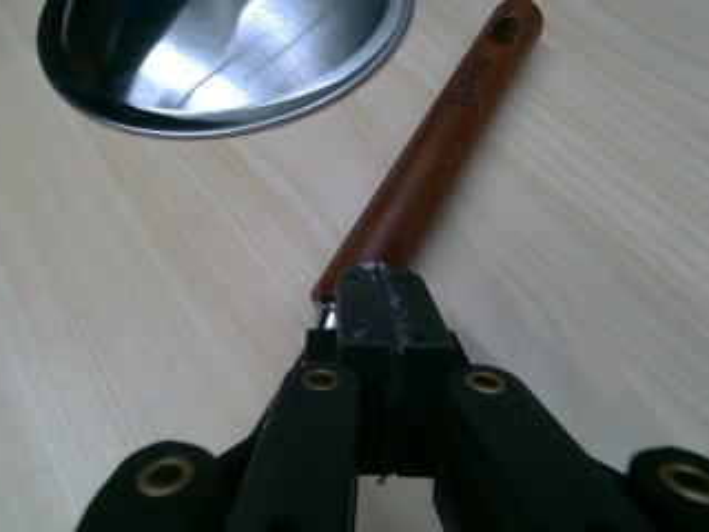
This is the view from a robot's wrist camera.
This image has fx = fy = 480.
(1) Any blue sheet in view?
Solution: No.
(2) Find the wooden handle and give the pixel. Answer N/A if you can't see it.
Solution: (x=435, y=156)
